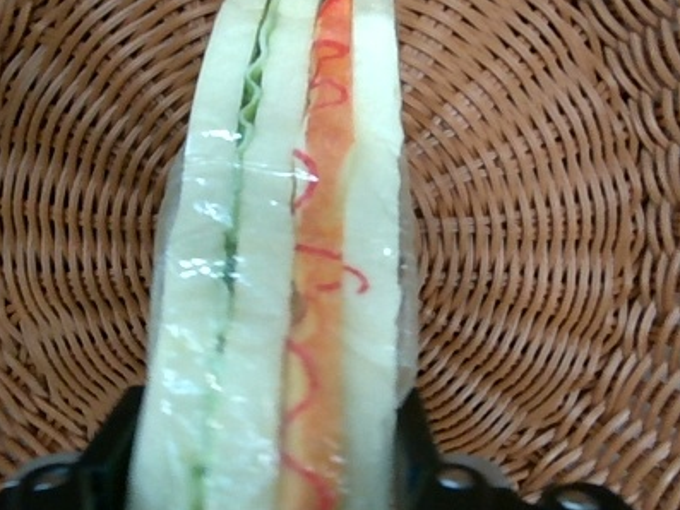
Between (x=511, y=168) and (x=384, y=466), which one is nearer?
(x=384, y=466)

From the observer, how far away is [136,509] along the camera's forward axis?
13.1 centimetres

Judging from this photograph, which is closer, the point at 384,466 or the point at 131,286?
the point at 384,466

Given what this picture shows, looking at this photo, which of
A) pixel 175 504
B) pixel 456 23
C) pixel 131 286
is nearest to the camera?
pixel 175 504

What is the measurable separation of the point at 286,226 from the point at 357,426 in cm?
4.3

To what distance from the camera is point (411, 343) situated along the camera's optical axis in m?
0.152

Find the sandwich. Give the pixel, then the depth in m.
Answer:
(280, 300), 0.138 m

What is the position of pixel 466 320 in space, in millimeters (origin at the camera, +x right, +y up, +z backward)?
(42, -22, -226)

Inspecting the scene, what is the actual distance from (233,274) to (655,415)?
15.1 cm

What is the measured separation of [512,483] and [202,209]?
161 mm

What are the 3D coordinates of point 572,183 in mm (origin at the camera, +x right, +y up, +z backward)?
(74, 23, -211)

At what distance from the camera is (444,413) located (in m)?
0.237

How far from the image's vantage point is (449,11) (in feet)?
0.644

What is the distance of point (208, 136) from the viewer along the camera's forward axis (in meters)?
0.148

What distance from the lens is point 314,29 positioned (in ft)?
0.527

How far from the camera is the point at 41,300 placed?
22.3 centimetres

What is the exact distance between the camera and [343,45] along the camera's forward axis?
158mm

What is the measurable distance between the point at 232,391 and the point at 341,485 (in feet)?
0.093
